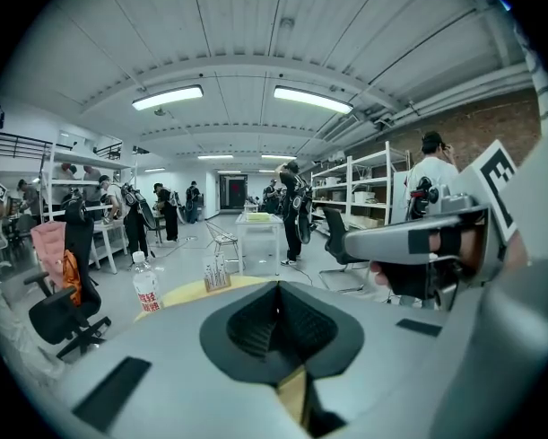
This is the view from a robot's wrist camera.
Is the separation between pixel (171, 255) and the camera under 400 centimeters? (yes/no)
Yes
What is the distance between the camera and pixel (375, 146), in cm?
235.1 centimeters
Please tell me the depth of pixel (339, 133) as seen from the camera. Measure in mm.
2579 millimeters
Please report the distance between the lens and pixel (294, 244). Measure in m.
2.133 meters
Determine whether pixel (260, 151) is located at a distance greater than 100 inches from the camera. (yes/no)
Yes
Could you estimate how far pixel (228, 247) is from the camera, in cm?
282.8 centimeters
